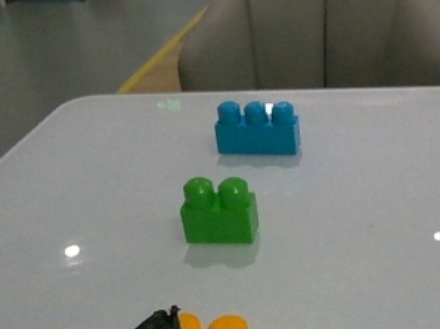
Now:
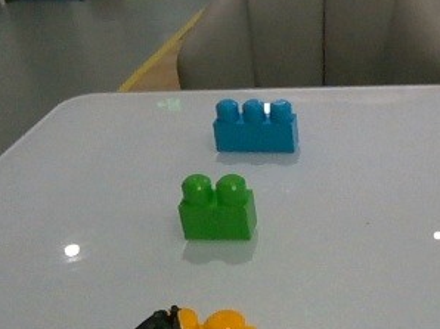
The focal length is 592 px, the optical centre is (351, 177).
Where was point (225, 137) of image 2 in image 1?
[226, 140]
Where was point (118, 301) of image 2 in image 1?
[120, 305]
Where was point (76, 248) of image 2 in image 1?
[76, 250]
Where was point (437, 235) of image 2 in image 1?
[438, 236]
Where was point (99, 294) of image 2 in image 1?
[100, 298]
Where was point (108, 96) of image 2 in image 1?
[109, 98]
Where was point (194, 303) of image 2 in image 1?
[196, 308]
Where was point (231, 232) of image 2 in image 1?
[233, 235]
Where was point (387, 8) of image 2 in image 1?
[389, 9]
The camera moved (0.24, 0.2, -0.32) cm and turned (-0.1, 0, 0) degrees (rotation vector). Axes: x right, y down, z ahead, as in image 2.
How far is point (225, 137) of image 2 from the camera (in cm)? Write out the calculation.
Same point in image 1: (226, 140)
Lens distortion: small
With the camera's turn undone = (226, 140) rotated by (0.1, 0, 0) degrees = (226, 139)
Shift in y = 139 - 137 = 2 px, too small to triangulate
Depth by eye ≈ 70.7 cm
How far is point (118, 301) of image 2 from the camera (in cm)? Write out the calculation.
Same point in image 1: (120, 305)
Lens distortion: small
With the camera's turn undone = (120, 305) rotated by (0.1, 0, 0) degrees = (120, 304)
Shift in y = 304 - 301 = 3 px, too small to triangulate
Depth by eye ≈ 48.8 cm
